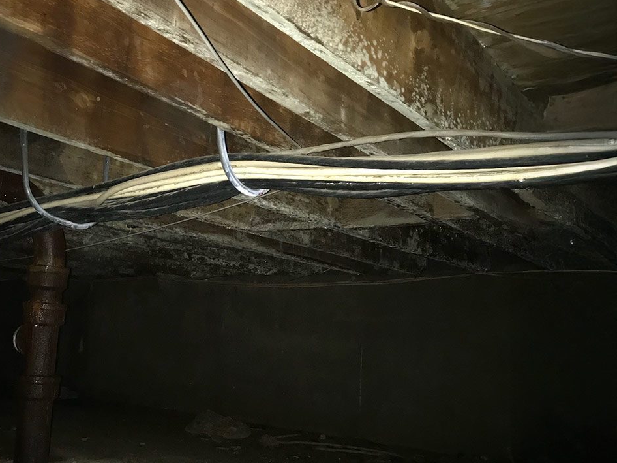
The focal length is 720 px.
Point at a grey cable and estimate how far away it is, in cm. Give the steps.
Location: (30, 192)
Edge pixels: (19, 130), (69, 228)
Apparent size = √((69 - 19)² + (228 - 130)²) = 110 px
Actual size ≈ 20.5 cm
Depth = focal length · actual size / apparent size = 720 · 20.5 / 110 = 134.2 cm
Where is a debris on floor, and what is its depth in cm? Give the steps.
Location: (218, 426)
Edge pixels: (190, 422), (250, 431)
Apparent size = √((250 - 190)² + (431 - 422)²) = 61 px
Actual size ≈ 26.3 cm
Depth = focal length · actual size / apparent size = 720 · 26.3 / 61 = 310.4 cm
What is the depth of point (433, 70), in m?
1.136
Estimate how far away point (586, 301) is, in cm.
262.4
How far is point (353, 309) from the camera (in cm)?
313.8
